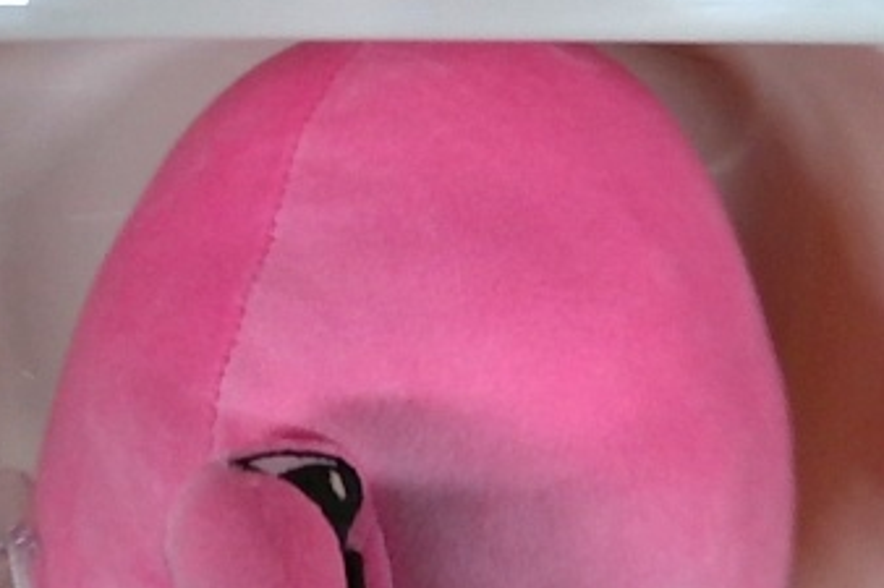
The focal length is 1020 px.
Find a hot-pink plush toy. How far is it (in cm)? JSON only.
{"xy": [445, 270], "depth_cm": 16.7}
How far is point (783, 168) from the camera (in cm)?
26.2
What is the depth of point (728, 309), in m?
0.180
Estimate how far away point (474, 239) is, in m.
0.169
